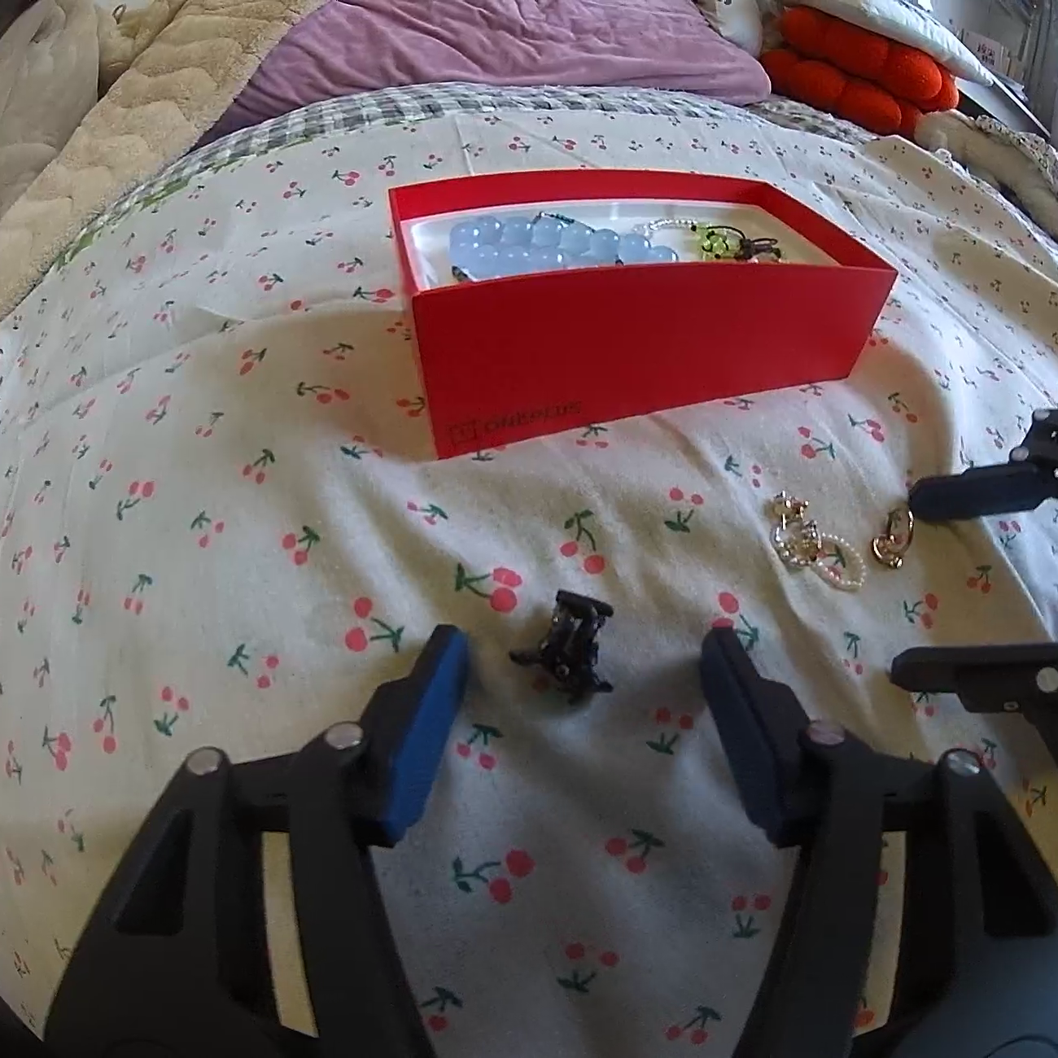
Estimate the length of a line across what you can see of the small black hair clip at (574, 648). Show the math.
Actual size ≈ 2.2 cm
Opposite edges: (555, 680), (605, 602)
Size in pixels = sqrt((605 - 555)^2 + (680 - 602)^2) = 93 px
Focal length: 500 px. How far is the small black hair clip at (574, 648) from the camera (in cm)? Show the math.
Distance = focal length * actual size / size in pixels = 500 * 2.2 / 93 = 11.8 cm
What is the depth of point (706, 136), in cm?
33.3
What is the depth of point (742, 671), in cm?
9.5
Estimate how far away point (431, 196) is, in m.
0.156
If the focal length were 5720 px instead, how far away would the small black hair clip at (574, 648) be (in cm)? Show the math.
Distance = focal length * actual size / size in pixels = 5720 * 2.2 / 93 = 135.3 cm
